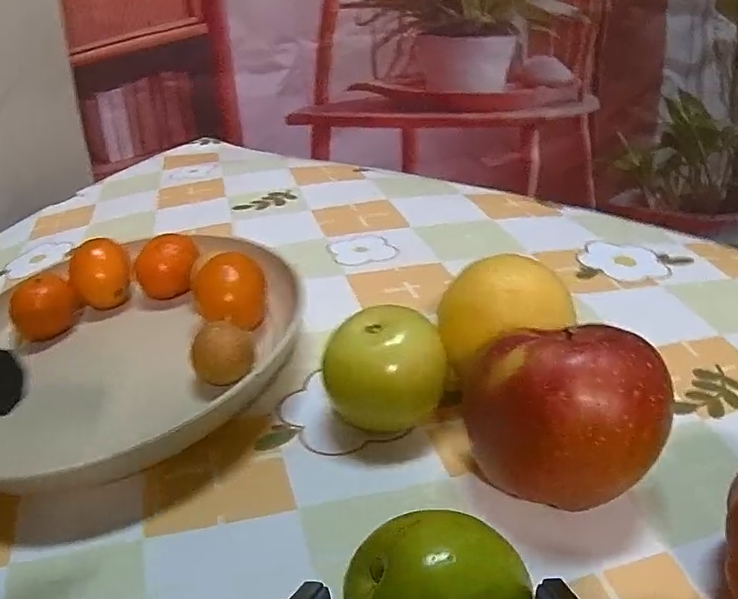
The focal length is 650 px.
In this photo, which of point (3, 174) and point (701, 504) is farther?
point (3, 174)

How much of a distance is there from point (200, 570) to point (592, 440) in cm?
12.9

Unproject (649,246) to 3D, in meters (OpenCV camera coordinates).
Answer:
(0.176, -0.040, 0.393)

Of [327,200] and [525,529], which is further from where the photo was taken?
[327,200]

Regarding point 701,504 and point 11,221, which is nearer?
point 701,504

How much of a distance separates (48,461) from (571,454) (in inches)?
7.87

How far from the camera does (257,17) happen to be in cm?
79.1

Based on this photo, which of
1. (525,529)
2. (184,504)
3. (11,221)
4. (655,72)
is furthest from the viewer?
(11,221)

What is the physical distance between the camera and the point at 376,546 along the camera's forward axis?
0.129 m

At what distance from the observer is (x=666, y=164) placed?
1.004 meters

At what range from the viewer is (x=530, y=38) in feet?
2.855

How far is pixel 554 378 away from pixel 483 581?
76mm

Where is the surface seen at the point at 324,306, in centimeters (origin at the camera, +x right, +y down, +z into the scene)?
(-2.3, 0.4, 33.4)

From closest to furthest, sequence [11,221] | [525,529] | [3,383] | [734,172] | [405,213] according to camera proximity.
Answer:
[3,383] → [525,529] → [405,213] → [734,172] → [11,221]

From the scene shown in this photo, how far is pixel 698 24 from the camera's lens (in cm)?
88.7

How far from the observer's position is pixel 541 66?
2.928 ft

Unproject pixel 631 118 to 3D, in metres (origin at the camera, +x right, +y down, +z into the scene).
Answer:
(0.402, -0.304, 0.956)

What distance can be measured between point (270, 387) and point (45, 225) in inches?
12.97

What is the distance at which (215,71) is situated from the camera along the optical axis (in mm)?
809

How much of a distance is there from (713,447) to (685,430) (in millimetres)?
14

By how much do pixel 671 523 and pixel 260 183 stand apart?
0.412 meters

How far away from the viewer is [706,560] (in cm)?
17.9

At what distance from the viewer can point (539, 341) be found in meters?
0.191
